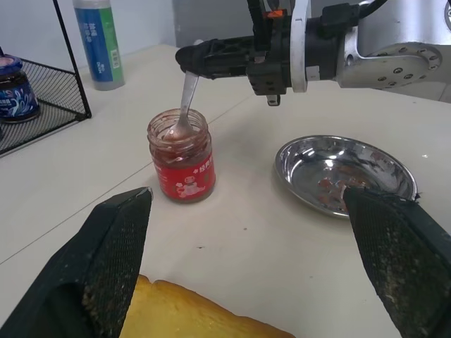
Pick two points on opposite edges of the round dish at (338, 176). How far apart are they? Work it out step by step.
Actual size ~ 13.7 cm
Edge pixels: (275, 161), (416, 196)
Apparent size = sqrt((416 - 275)**2 + (196 - 161)**2) = 145 px
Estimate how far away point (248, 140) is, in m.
0.377
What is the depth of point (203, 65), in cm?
23.9
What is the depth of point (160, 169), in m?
0.262
